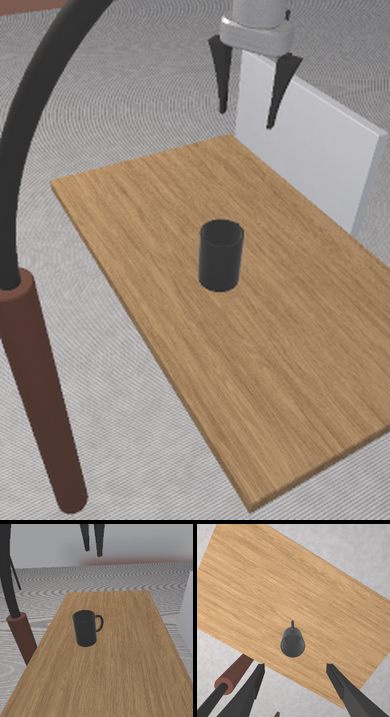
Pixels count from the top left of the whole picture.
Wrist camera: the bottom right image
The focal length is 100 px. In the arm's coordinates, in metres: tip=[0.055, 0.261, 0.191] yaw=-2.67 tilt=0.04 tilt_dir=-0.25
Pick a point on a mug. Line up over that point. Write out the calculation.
Mug: at (292, 642)
Where the gripper would land: (292, 629)
Error right in the picture: about 0.001 m
Error up in the picture: about -0.079 m
Picture right, in the arm's axes = (cos(yaw), sin(yaw)) = (cos(-2.67), sin(-2.67)) = (-0.891, -0.454)
Picture up, in the arm's axes = (-sin(yaw), cos(yaw)) = (0.454, -0.891)
Move = error right * picture right + error up * picture up = 0.001 * (-0.891, -0.454) + (-0.079) * (0.454, -0.891) = (-0.037, 0.070) m
Target = tip + move = (0.055, 0.261) + (-0.037, 0.070) = (0.018, 0.331) m
Length of the move = sqrt((-0.037)^2 + 0.070^2) = 0.079 m
Already lined up (within 0.02 m)? 0.079 >= 0.02, so no
